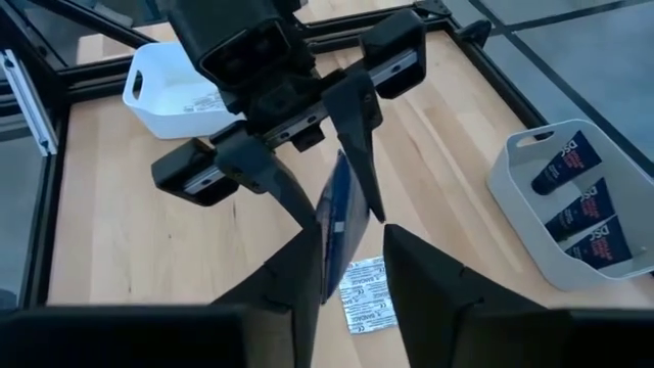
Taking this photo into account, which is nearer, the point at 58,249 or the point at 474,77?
the point at 58,249

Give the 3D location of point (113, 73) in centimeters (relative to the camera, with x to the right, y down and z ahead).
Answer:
(-37.6, -19.4, 58.4)

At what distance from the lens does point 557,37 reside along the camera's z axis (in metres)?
2.04

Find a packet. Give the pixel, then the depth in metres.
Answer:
(368, 292), 0.399 metres

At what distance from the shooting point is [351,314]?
385mm

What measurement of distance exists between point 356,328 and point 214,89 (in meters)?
0.45

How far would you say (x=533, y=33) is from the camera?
6.763 ft

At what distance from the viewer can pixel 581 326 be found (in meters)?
0.04

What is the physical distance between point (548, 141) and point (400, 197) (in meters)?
0.22

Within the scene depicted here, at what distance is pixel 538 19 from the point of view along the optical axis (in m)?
2.14

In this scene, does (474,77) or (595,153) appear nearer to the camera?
(595,153)

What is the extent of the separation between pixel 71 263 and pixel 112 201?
9.2 cm

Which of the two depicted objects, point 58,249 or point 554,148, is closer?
point 58,249

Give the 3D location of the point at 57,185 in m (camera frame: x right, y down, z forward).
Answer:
(-0.391, 0.005, 0.479)

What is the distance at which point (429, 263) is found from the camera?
0.252 ft

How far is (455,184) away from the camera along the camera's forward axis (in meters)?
0.48

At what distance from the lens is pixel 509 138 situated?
1.389 feet

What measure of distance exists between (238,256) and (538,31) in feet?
7.99
